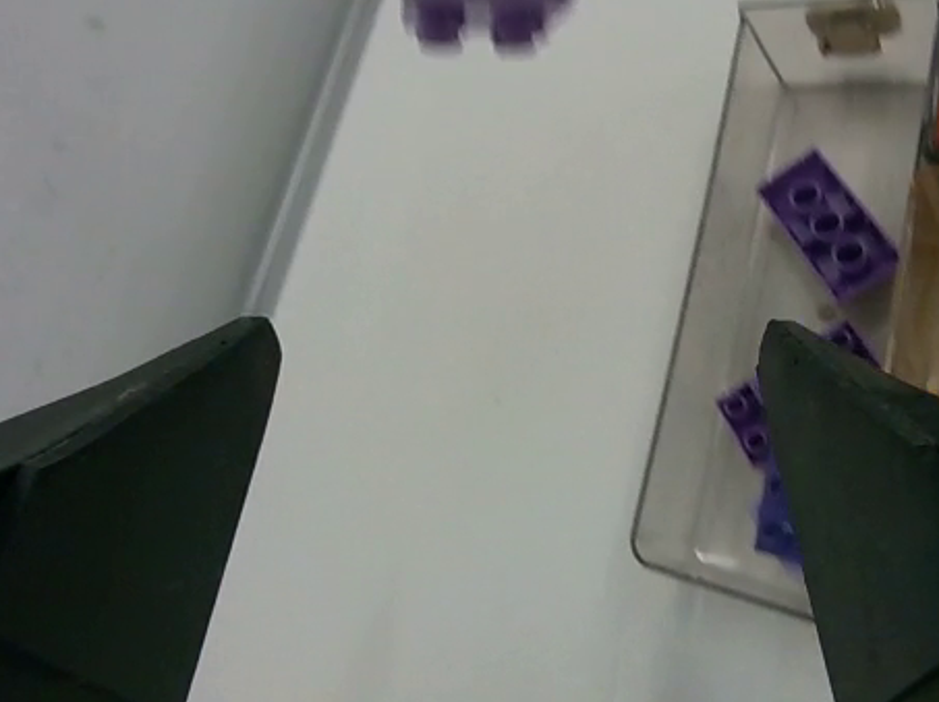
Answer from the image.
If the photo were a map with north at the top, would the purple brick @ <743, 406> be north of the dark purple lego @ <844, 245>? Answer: no
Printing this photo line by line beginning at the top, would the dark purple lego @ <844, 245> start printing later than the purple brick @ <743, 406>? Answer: no
